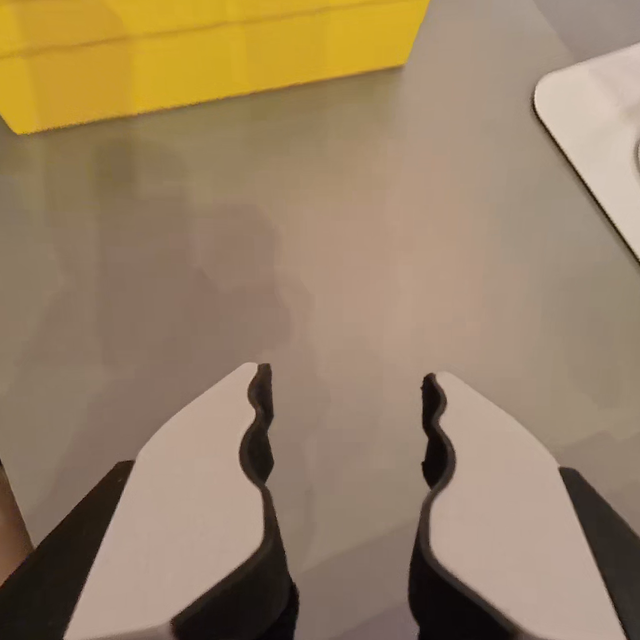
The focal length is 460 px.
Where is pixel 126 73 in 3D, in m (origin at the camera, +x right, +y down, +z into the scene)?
(-0.109, -0.133, 0.304)

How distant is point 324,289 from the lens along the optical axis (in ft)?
0.965

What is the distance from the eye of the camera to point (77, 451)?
239mm

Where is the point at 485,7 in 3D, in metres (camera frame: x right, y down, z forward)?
(0.133, -0.238, 0.416)

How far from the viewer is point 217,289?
0.944 feet

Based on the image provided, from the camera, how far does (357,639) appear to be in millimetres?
208

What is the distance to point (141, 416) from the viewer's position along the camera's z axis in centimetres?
25.0

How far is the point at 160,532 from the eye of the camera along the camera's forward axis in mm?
72

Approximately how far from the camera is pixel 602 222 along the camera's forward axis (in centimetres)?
33.8

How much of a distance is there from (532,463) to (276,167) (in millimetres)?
282

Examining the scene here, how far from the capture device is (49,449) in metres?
0.238

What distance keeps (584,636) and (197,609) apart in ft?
0.174

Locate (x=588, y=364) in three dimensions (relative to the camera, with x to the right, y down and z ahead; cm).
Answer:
(17.3, 3.1, 28.9)

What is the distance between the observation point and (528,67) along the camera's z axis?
1.292 ft
